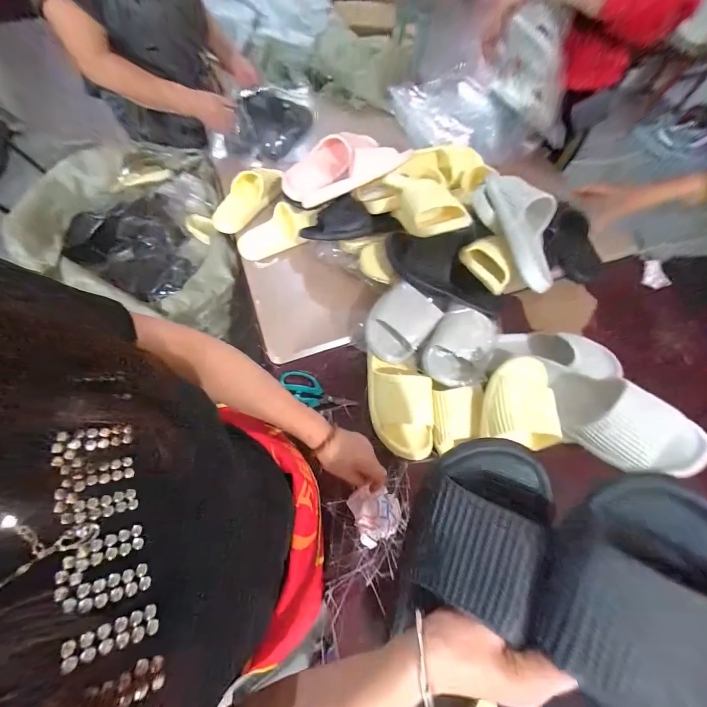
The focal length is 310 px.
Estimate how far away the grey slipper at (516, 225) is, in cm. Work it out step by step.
Edges: (482, 183), (552, 284)
Real size across the line of sight ≈ 22.5 cm
Size in the image = √((552 - 482)² + (284 - 183)²) = 123 px
Distance from the camera = focal length · real size / size in the image = 310 · 22.5 / 123 = 56.7 cm
